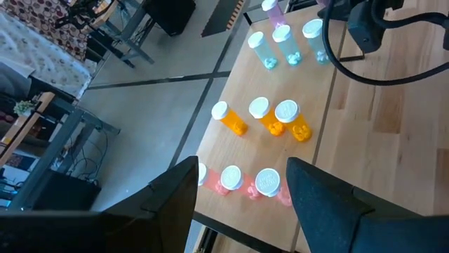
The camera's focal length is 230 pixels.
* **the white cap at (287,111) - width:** 2.7 cm
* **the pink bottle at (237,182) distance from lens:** 24.5 cm
